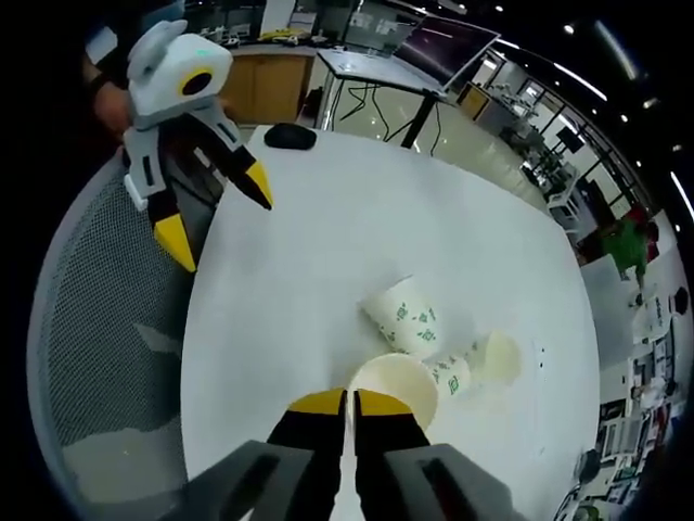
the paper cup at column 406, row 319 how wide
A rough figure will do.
~0.06 m.
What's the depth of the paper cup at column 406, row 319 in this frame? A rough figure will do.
~0.21 m.
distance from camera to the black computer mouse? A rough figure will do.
~0.35 m.
